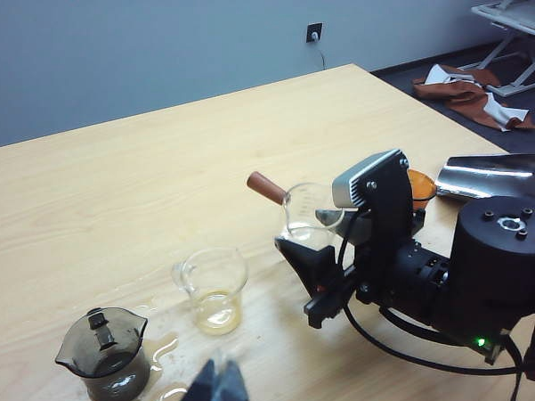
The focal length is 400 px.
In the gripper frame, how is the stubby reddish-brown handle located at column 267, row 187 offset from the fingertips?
right by 1.6 centimeters / down by 9.5 centimeters / forward by 30.8 centimeters
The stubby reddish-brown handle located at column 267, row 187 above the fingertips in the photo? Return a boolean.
true
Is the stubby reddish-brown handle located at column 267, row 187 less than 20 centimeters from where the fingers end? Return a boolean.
false
